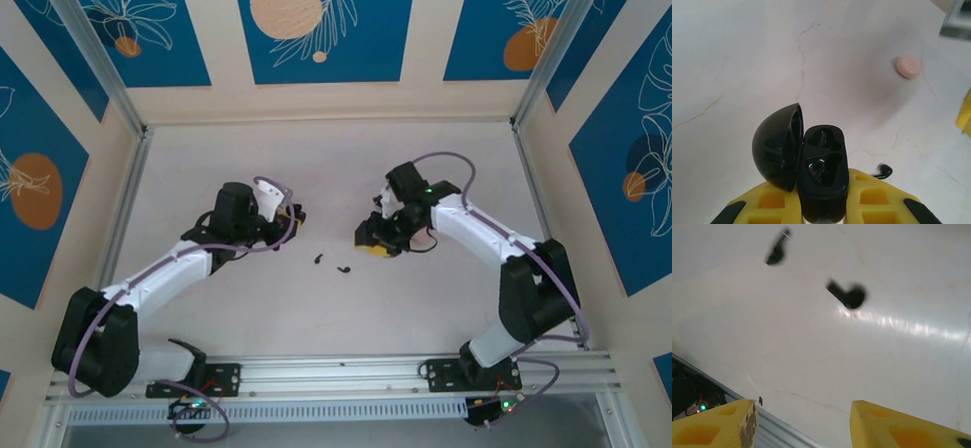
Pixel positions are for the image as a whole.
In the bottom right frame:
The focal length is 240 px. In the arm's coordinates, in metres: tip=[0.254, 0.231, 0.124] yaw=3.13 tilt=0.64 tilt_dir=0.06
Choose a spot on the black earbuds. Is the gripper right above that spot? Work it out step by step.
Black earbuds: pixel (777, 248)
Going straight down, the gripper lands at: (896, 311)
Offset right in the picture: about -0.104 m
Offset up in the picture: about 0.031 m
Picture right, in the arm's axes = (cos(yaw), sin(yaw)) = (cos(3.13), sin(3.13)) = (-1.000, 0.012)
Picture up, in the arm's axes = (-sin(yaw), cos(yaw)) = (-0.012, -1.000)
Move = offset right * picture right + offset up * picture up = -0.104 * (-1.000, 0.012) + 0.031 * (-0.012, -1.000) = (0.104, -0.032) m
Goal = tip + move = (0.254, 0.231) + (0.104, -0.032) = (0.358, 0.199) m
Length of the move = sqrt(0.104^2 + (-0.032)^2) = 0.109 m
Lined up (within 0.02 m)? 0.109 >= 0.02, so no
